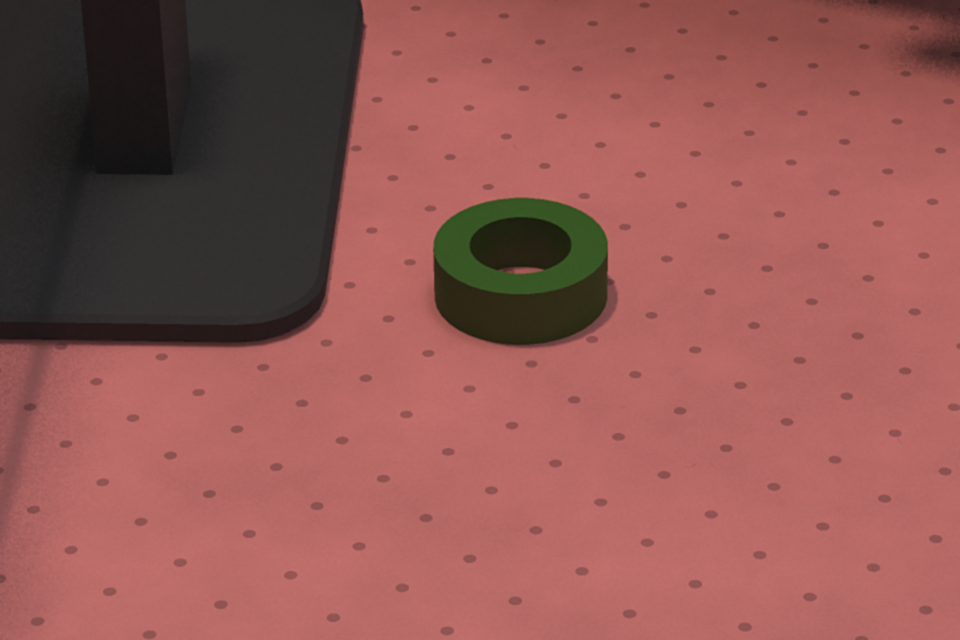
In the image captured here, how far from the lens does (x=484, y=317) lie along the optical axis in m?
1.05

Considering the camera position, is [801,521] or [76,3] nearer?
[801,521]

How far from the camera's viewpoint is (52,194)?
111.2cm

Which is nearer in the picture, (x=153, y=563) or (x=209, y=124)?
(x=153, y=563)

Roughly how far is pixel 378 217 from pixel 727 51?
6.26 inches

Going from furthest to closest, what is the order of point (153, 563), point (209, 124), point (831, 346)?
point (209, 124), point (831, 346), point (153, 563)

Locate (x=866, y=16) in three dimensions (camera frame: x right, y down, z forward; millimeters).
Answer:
(138, -108, 1220)

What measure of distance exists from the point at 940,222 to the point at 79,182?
281 mm

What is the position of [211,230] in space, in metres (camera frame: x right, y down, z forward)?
(-0.086, -0.029, 1.093)

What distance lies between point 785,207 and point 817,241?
0.073 ft

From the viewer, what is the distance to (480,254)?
1.08m

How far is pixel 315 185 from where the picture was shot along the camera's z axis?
3.654ft

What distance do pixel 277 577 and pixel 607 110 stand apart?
0.887ft

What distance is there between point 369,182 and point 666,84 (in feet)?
0.39

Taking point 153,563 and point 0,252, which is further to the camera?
point 0,252

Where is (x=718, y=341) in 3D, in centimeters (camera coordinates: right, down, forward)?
(7.4, 0.7, 105.6)

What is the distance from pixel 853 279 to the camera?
1.08 metres

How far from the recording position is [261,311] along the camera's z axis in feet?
3.46

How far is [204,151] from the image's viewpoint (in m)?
1.13

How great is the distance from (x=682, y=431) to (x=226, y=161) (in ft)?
0.66

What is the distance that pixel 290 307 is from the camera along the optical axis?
105.8 cm

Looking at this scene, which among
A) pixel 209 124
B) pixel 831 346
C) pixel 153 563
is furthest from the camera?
pixel 209 124

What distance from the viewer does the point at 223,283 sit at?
106.8 centimetres
